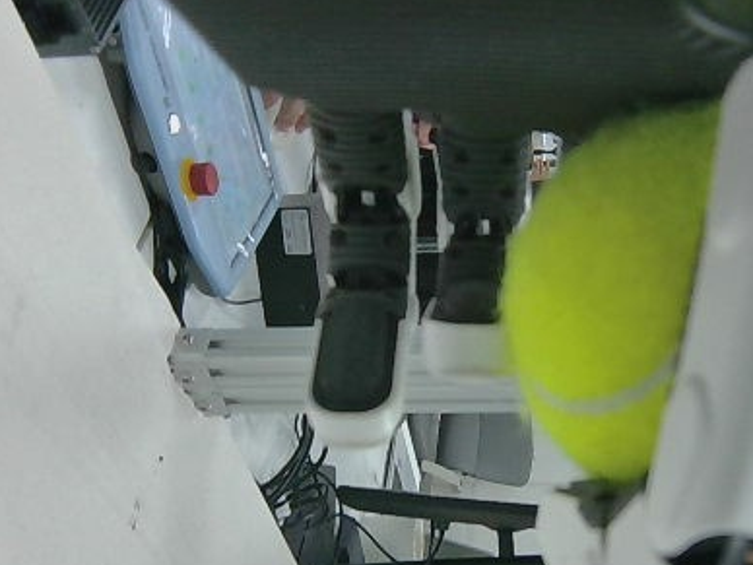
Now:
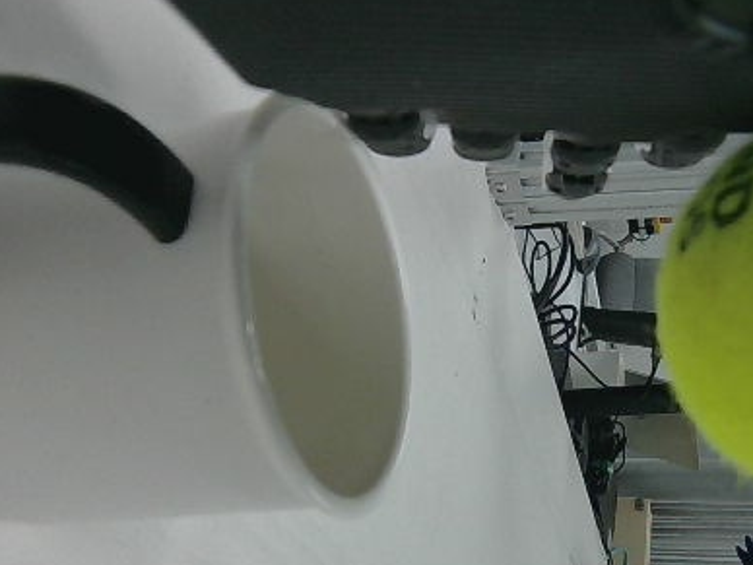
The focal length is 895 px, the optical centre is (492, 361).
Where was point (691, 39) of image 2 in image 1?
on the gripper
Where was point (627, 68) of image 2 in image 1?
on the gripper
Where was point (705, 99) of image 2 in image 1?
on the gripper
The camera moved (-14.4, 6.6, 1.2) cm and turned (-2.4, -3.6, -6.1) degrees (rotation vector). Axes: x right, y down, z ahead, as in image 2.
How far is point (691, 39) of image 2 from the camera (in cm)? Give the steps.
In image 1: it moves with the camera, so can't triangulate
Depth ≈ 8.4 cm
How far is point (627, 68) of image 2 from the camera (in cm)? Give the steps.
In image 1: it moves with the camera, so can't triangulate
Depth ≈ 9.0 cm
